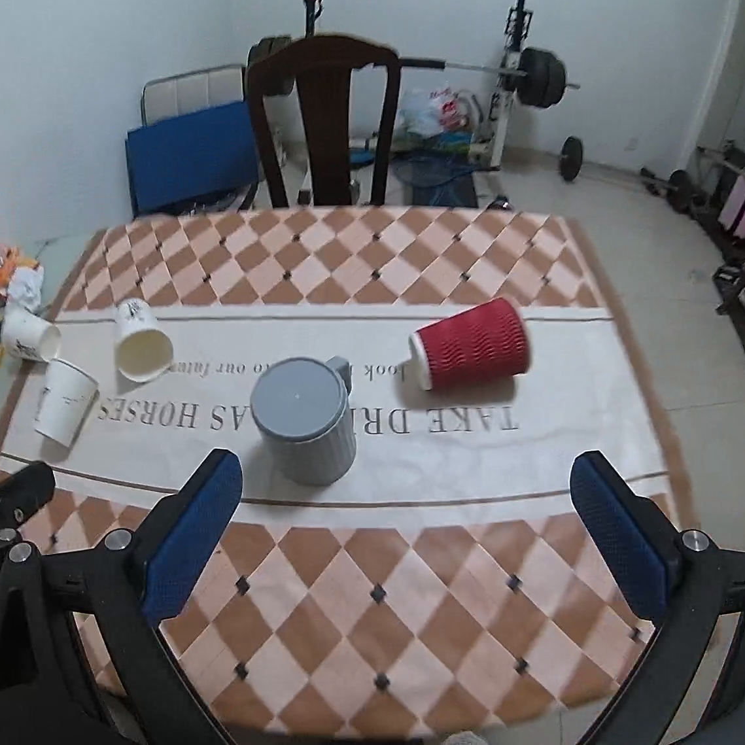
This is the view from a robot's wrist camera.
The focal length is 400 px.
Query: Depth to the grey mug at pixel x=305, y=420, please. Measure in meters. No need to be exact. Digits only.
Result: 0.29
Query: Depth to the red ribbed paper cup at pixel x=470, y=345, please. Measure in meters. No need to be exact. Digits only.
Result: 0.39
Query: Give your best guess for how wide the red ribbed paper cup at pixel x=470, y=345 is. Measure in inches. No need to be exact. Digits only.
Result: 3
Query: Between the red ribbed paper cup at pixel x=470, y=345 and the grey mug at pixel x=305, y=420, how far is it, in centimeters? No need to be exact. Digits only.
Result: 18
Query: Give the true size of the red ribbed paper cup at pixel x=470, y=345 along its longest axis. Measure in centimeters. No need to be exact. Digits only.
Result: 11
